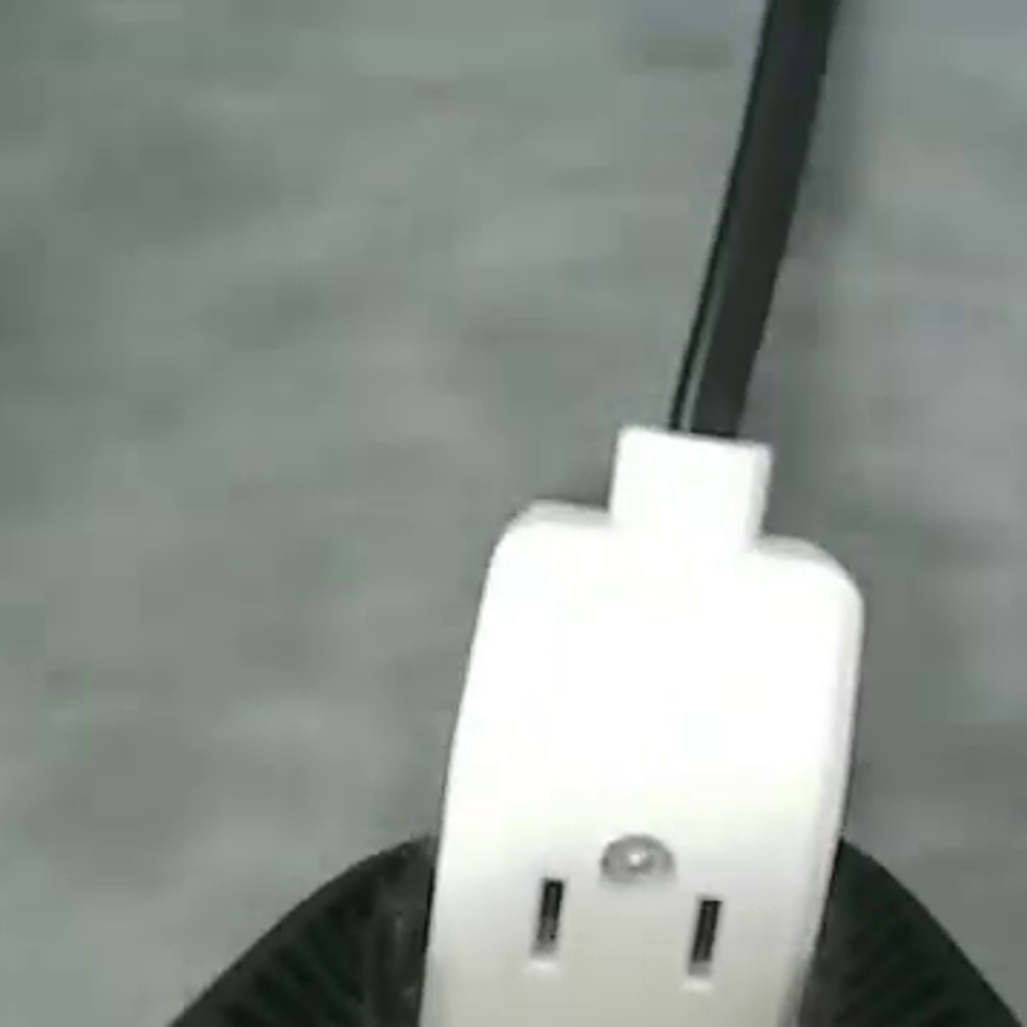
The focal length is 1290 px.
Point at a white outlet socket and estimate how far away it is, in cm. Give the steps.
Pixel: (644, 816)
Endpoints: (451, 766), (841, 820)
Size in the image = sqrt((841 - 451)**2 + (820 - 766)**2) = 394 px
Actual size ~ 3.2 cm
Distance from the camera = focal length * actual size / size in the image = 1290 * 3.2 / 394 = 10.5 cm
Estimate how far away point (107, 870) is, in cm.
12.7
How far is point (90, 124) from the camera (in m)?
0.102
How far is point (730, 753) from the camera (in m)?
0.104
